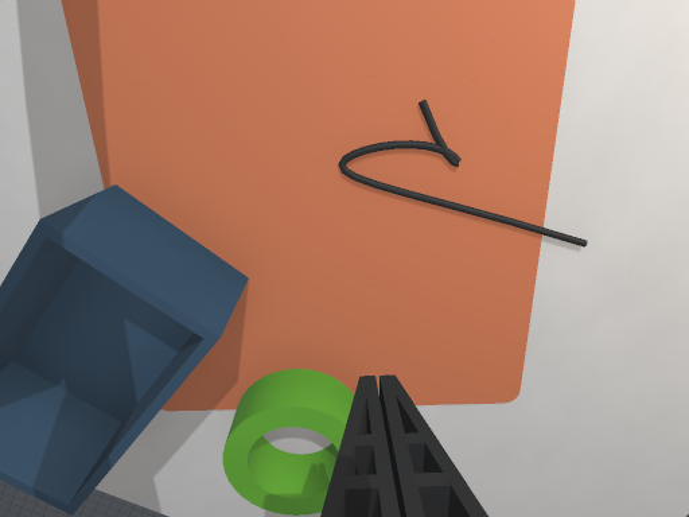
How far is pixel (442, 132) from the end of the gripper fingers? About 23.8 cm
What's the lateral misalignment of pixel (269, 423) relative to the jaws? Left: 6.2 cm
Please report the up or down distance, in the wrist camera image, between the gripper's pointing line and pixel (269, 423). Down: 16.6 cm
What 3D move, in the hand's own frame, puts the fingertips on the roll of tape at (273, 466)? Left: 6.6 cm, down: 23.8 cm and forward: 20.7 cm
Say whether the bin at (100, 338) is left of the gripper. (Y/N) Y
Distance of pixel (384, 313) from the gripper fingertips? About 24.7 cm
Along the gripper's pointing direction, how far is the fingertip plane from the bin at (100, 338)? About 22.8 cm
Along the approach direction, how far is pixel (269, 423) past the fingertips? About 18.0 cm
